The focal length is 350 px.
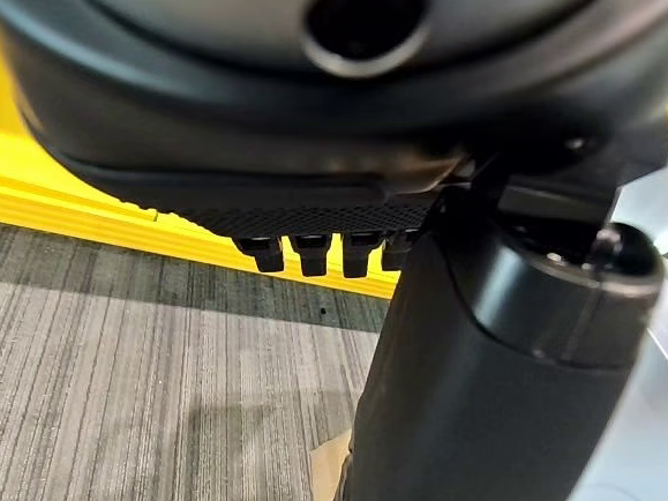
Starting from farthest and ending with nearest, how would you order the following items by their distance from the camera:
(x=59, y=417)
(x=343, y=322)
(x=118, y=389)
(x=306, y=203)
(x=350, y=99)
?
(x=343, y=322) > (x=118, y=389) > (x=59, y=417) > (x=306, y=203) > (x=350, y=99)

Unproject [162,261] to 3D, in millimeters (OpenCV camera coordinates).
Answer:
(-295, 19, 600)

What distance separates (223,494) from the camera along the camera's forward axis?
17.54 inches

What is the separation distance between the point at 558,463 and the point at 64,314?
59.8cm

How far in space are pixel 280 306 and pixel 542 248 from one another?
2.048 feet

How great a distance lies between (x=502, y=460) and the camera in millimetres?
64

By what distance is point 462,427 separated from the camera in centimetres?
6.4

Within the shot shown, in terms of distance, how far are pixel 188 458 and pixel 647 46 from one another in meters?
0.56

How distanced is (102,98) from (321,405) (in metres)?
0.60

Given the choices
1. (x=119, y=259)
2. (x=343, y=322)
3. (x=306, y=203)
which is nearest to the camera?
(x=306, y=203)

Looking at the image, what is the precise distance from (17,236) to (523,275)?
679mm

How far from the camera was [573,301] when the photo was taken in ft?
0.18

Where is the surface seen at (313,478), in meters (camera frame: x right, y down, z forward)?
(-0.031, 0.335, 0.506)

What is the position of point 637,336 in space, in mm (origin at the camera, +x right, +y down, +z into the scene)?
(49, 14, 56)

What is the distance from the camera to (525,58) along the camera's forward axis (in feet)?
0.15

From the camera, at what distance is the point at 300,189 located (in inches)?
2.68

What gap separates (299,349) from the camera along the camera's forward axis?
62.6 centimetres

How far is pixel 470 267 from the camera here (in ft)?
0.20

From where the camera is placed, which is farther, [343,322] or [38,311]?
[343,322]

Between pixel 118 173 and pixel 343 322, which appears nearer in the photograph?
pixel 118 173

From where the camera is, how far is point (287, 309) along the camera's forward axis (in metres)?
0.66

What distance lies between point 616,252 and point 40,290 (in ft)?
2.08

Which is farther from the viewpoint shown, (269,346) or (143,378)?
(269,346)
